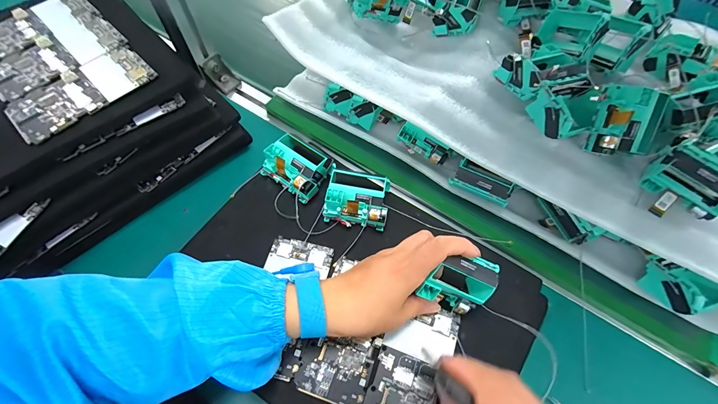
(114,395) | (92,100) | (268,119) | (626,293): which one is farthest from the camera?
(268,119)

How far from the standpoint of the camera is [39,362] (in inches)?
8.04

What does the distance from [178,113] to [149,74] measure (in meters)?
0.04

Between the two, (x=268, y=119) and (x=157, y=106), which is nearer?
(x=157, y=106)

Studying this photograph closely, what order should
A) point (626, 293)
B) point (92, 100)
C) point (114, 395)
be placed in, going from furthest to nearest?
1. point (626, 293)
2. point (92, 100)
3. point (114, 395)

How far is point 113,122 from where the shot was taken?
0.32 meters

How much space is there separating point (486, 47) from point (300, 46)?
0.792ft

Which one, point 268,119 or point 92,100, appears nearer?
point 92,100

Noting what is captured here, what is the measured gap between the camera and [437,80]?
389 millimetres

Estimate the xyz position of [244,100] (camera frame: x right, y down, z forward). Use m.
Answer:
(-0.170, -0.150, 0.473)

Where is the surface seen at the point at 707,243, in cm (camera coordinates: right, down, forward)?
(33.1, 4.0, 30.4)

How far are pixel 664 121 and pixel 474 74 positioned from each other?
8.08 inches

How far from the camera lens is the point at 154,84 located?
33.6cm

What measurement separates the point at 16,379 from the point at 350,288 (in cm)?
21.7

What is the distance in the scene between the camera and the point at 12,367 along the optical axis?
0.20 meters

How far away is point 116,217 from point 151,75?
0.548 feet

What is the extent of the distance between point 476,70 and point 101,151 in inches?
16.87

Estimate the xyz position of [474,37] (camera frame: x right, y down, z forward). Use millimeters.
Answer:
(156, -222, 433)

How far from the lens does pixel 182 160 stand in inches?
15.32

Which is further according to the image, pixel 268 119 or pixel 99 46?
pixel 268 119

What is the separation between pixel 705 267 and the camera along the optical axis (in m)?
0.29

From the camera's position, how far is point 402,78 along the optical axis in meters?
0.40

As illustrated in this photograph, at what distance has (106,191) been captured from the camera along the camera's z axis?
34.5 cm
